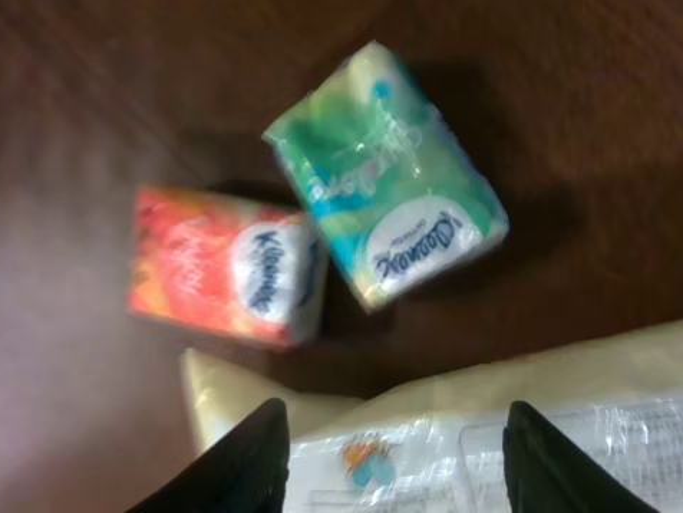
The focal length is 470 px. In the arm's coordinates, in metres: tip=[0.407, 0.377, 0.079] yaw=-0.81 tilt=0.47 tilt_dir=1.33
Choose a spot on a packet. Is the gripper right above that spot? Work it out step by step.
Packet: at (231, 253)
Spot straight below the gripper: (453, 338)
Error right in the picture ≈ -0.075 m
Error up in the picture ≈ 0.031 m
Picture right, in the arm's axes = (cos(yaw), sin(yaw)) = (cos(-0.81), sin(-0.81)) = (0.689, -0.724)
Picture up, in the arm's axes = (-sin(yaw), cos(yaw)) = (0.724, 0.689)
Move = error right * picture right + error up * picture up = -0.075 * (0.689, -0.724) + 0.031 * (0.724, 0.689) = (-0.029, 0.076) m
New position = tip + move = (0.407, 0.377) + (-0.029, 0.076) = (0.378, 0.453) m
Distance to move = sqrt((-0.029)^2 + 0.076^2) = 0.081 m
Lined up (within 0.02 m)? 0.081 >= 0.02, so no
